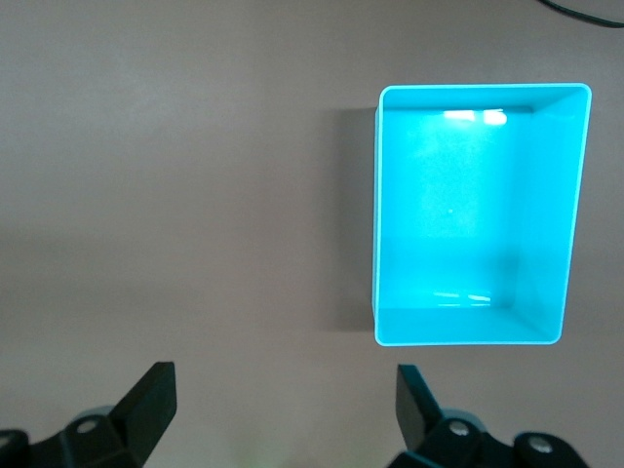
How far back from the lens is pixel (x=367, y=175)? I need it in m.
Estimated at 0.546 m.
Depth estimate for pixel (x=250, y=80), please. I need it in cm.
It's roughly 52.3 cm from the lens.
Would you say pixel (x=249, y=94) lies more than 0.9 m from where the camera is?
No
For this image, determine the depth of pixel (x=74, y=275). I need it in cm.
58.2 cm or so.
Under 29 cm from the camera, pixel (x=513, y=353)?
No
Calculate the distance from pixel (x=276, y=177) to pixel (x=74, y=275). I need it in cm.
Around 35.1 cm.
